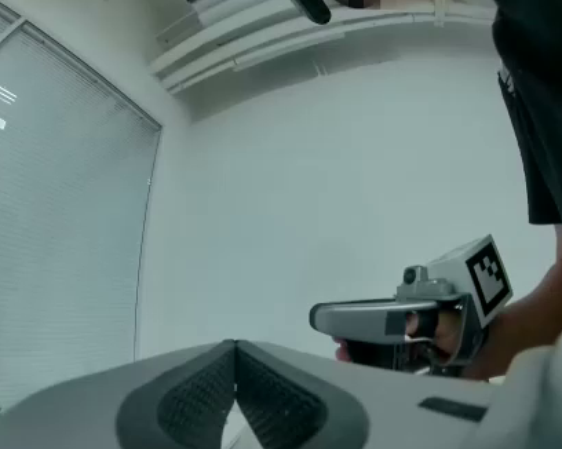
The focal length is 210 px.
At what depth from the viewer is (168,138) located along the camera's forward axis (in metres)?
1.245

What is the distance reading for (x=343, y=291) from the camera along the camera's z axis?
0.910 meters

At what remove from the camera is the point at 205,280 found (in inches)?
41.81

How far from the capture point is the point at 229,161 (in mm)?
1279

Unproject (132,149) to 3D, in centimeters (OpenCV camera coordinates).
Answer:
(-81.9, -45.0, 95.7)

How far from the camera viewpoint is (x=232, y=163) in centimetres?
127.2

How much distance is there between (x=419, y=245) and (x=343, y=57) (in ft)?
4.604

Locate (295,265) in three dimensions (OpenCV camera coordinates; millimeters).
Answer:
(72, 192, 991)

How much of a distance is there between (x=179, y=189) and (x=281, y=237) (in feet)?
2.620

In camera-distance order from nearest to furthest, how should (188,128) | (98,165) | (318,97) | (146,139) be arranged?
1. (98,165)
2. (146,139)
3. (318,97)
4. (188,128)

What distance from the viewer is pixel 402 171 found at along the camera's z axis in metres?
1.016

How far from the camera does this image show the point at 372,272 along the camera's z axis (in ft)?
2.987

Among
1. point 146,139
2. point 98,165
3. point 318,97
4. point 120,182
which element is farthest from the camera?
point 318,97

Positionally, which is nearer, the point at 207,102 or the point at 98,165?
the point at 98,165

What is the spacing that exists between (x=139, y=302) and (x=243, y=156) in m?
1.046

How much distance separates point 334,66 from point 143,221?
1.654m

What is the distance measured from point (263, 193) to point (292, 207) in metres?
0.186

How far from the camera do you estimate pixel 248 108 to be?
1.394 meters

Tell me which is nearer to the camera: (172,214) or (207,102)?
(172,214)

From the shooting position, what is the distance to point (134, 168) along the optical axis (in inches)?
37.69

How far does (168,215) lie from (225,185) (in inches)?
15.93

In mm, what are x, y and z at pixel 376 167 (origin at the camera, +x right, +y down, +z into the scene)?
(494, -290, 1052)

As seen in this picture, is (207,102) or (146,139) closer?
(146,139)
